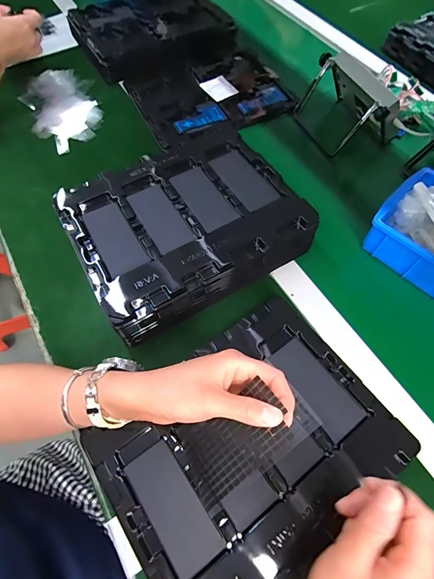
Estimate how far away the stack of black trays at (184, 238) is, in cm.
44.1
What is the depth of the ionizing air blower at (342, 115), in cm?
55.3
